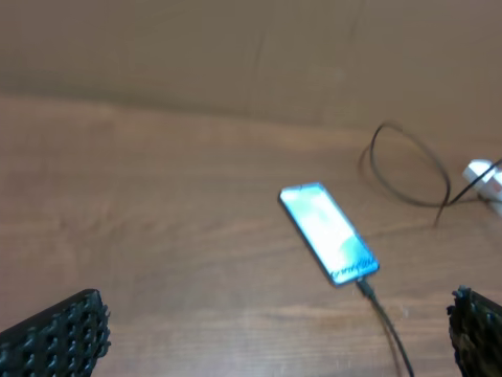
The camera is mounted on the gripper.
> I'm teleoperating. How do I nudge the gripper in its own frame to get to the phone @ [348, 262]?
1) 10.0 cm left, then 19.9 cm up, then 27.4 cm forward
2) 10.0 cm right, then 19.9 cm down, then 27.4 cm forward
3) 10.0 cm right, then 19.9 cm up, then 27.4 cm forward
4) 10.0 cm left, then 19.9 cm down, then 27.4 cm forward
2
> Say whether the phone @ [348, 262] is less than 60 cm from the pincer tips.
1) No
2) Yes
2
